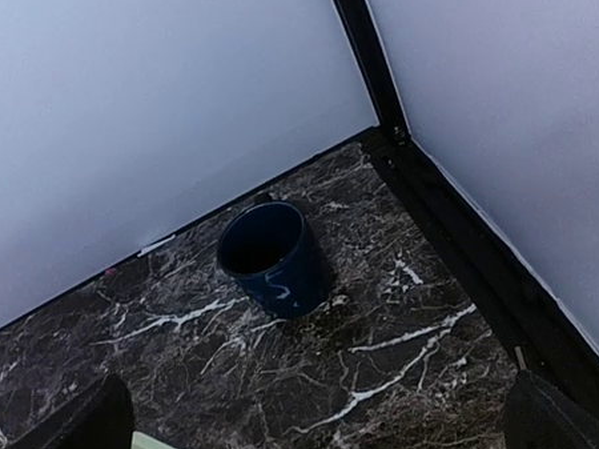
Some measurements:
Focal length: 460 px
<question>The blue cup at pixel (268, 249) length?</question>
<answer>0.113 meters</answer>
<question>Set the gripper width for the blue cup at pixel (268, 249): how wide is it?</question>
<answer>0.079 meters</answer>
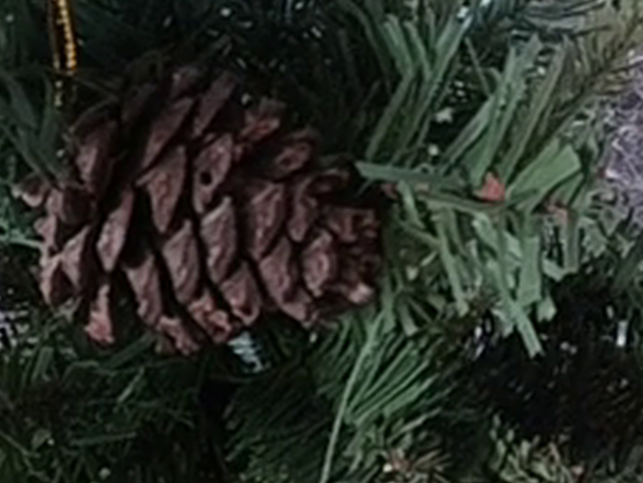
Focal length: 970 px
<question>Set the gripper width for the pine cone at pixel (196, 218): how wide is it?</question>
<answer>0.038 meters</answer>
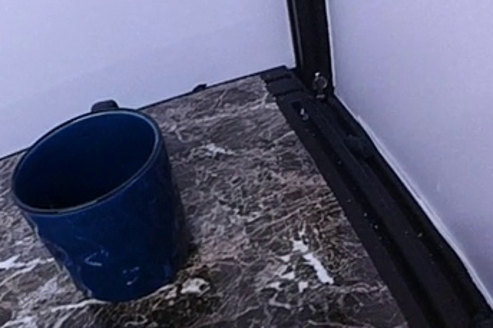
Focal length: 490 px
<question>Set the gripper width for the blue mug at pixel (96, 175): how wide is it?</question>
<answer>0.077 meters</answer>
